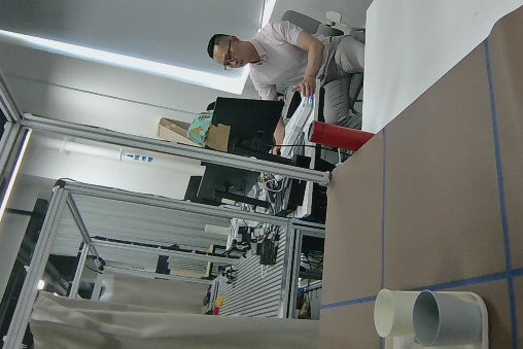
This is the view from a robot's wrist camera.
### What's the physical length of the cup at 446,320? Report lengths in centimetres. Roughly is fine. Tell me briefly.
Roughly 10 centimeters at its longest.

